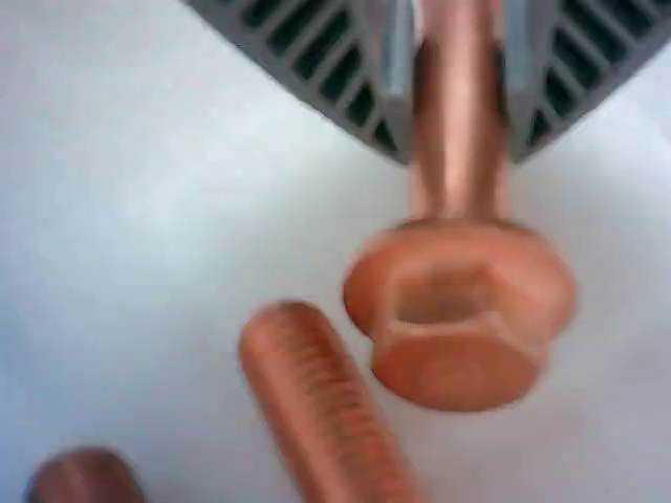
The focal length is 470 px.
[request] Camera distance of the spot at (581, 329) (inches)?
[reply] 6.0
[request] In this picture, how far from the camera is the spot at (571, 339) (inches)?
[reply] 6.1
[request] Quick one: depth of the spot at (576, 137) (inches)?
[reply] 5.0
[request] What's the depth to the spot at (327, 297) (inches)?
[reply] 5.7
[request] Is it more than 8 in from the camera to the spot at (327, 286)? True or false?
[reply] False.
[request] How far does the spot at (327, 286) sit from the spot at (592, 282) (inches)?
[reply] 3.2
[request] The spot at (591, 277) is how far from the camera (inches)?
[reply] 5.7
